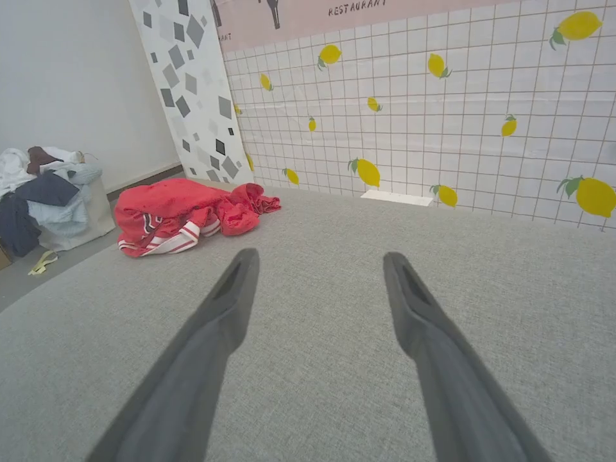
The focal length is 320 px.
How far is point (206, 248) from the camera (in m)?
0.416
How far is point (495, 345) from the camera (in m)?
0.226
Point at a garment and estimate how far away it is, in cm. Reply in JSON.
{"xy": [171, 210], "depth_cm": 41.0}
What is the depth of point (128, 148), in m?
1.803
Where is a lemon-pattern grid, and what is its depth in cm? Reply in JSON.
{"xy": [502, 103], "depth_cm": 73.4}
